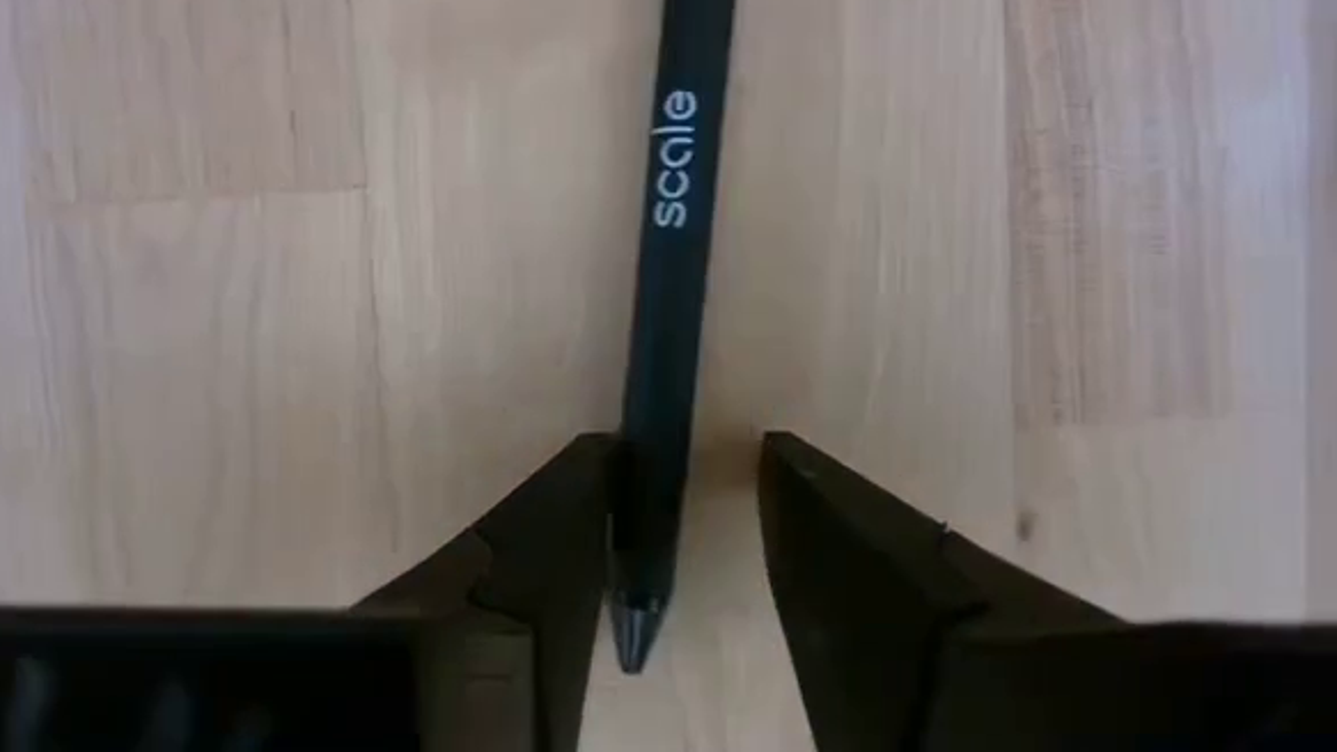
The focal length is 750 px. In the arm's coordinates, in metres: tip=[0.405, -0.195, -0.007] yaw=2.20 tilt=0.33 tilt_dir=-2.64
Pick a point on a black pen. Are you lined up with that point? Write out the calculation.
Black pen: pixel (631, 530)
Spot straight below the gripper: (678, 476)
Offset right in the picture ≈ -0.008 m
Offset up in the picture ≈ -0.004 m
Picture right, in the arm's axes = (cos(yaw), sin(yaw)) = (cos(2.20), sin(2.20)) = (-0.589, 0.808)
Picture up, in the arm's axes = (-sin(yaw), cos(yaw)) = (-0.808, -0.589)
Move = offset right × picture right + offset up × picture up = -0.008 × (-0.589, 0.808) + (-0.004) × (-0.808, -0.589) = (0.008, -0.004) m
Goal = tip + move = (0.405, -0.195) + (0.008, -0.004) = (0.413, -0.199) m
Length of the move = √(0.008² + (-0.004)²) = 0.009 m
Lined up (within 0.02 m)? 0.009 < 0.02, so yes
